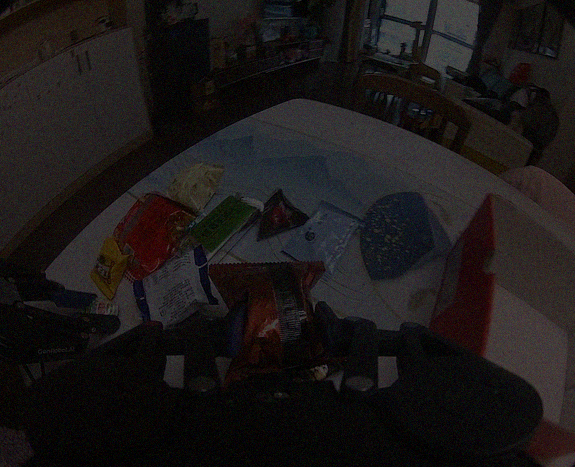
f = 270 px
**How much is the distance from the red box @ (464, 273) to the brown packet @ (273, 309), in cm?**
19.5 centimeters

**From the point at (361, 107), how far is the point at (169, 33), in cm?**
168.0 centimeters

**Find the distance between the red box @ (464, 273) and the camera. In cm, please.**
21.2 centimeters

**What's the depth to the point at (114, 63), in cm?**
122.7 centimeters

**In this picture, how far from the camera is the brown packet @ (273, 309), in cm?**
13.1 centimeters

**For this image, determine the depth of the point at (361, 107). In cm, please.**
89.4 centimeters

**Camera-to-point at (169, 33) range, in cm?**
142.1 centimeters

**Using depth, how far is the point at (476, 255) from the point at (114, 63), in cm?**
208.2 centimeters

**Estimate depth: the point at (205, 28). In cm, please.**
167.0 centimeters

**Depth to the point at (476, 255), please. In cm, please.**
19.8 centimeters

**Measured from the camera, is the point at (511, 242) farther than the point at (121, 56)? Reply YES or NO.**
NO

